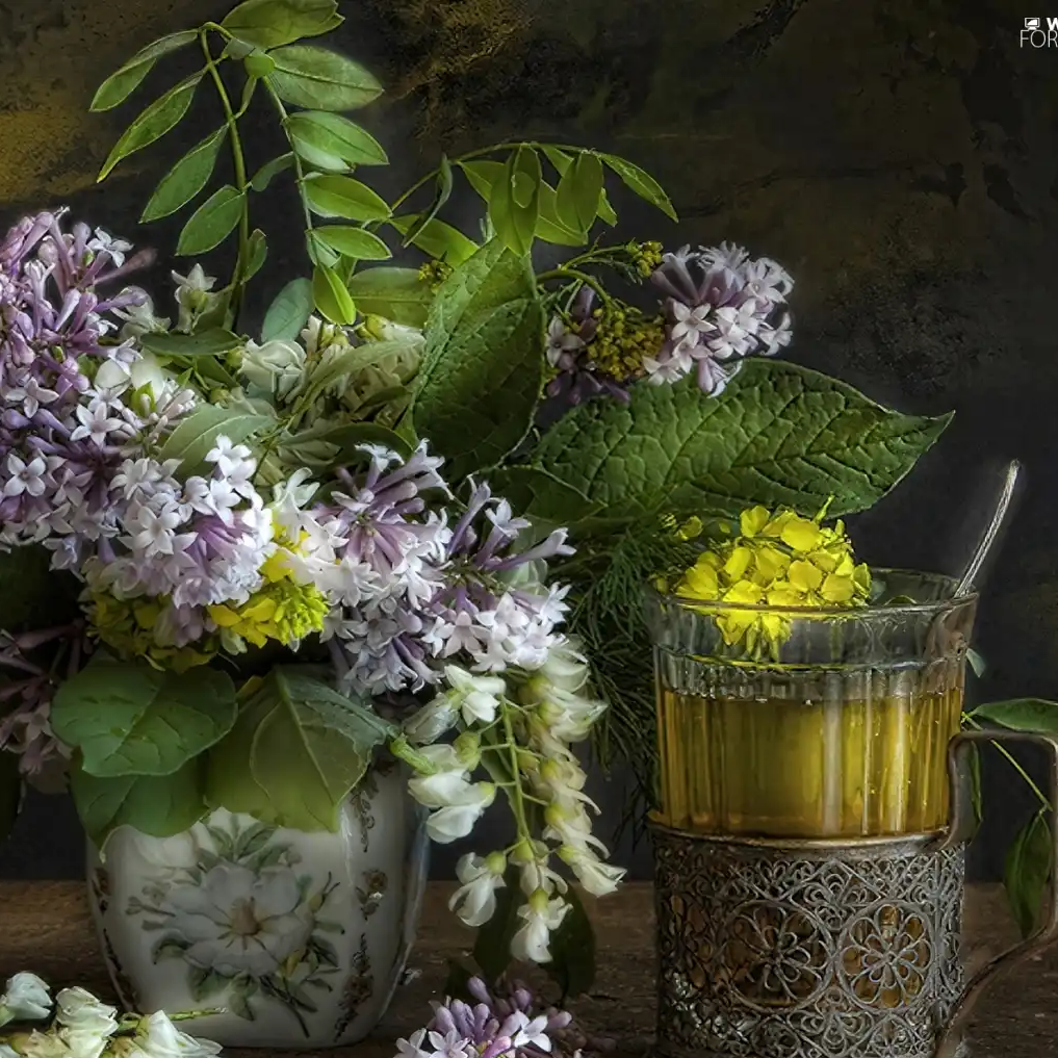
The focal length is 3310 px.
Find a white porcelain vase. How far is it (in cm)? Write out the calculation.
Location: (268, 919)
Edge pixels: (105, 946), (420, 891)
Span in the image = √((420 - 105)² + (946 - 891)²) = 320 px
True span ≈ 8.3 cm
Depth = focal length · true span / span in the image = 3310 · 8.3 / 320 = 85.9 cm
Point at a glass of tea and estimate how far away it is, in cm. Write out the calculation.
Location: (810, 711)
Edge pixels: (659, 742), (961, 682)
Span in the image = √((961 - 659)² + (742 - 682)²) = 308 px
True span ≈ 7.5 cm
Depth = focal length · true span / span in the image = 3310 · 7.5 / 308 = 80.6 cm
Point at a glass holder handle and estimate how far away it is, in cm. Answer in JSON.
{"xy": [1054, 874], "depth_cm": 78.0}
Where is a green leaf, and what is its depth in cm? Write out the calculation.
Location: (738, 444)
Edge pixels: (535, 457), (946, 424)
Span in the image = √((946 - 535)² + (457 - 424)²) = 412 px
True span ≈ 10.6 cm
Depth = focal length · true span / span in the image = 3310 · 10.6 / 412 = 85.2 cm
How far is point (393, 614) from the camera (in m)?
0.82
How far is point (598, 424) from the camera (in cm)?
86.2
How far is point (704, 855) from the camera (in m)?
0.81
